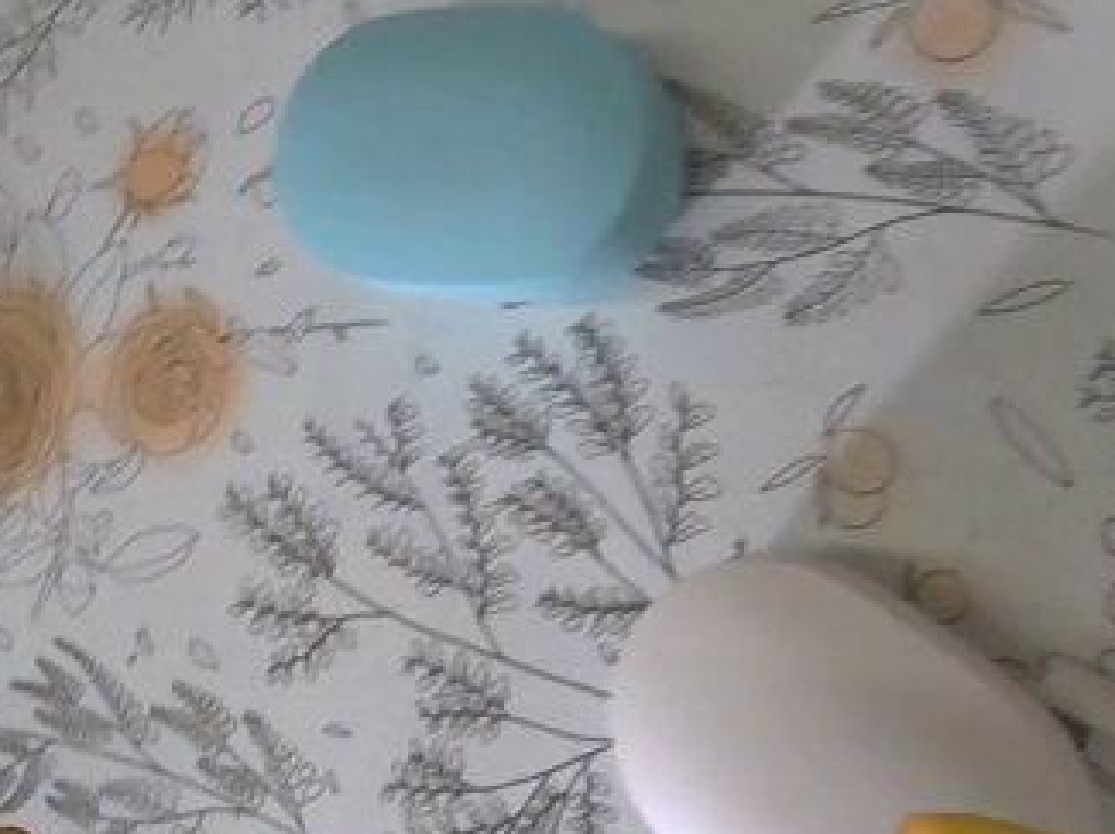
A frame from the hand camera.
From the viewpoint of the camera, is the white pebble case at pixel (818,732) to the right or left of the blue case at pixel (478,145)?
=> right
is the blue case at pixel (478,145) down or up from the white pebble case at pixel (818,732) in the photo? one word answer
=> up
Is the blue case at pixel (478,145) narrow enough to fit between gripper fingers that open to 20 mm? Yes or no?
=> No.
